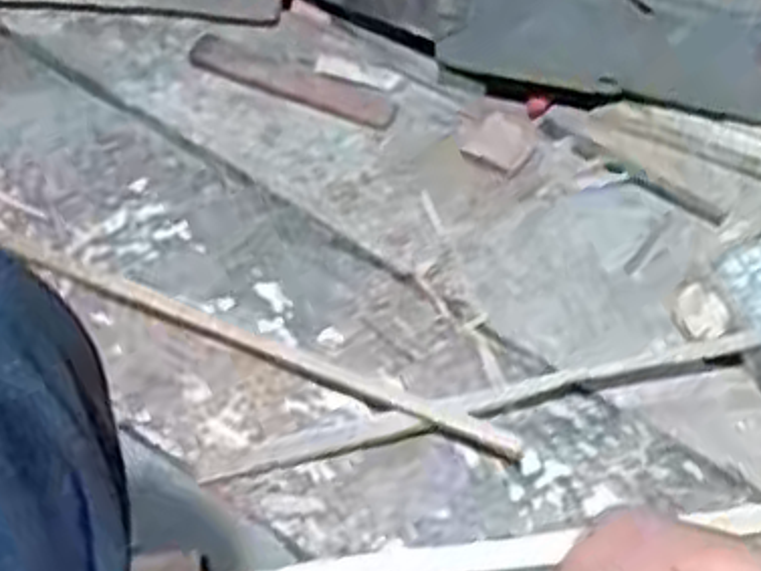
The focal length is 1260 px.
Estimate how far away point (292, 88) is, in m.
0.885
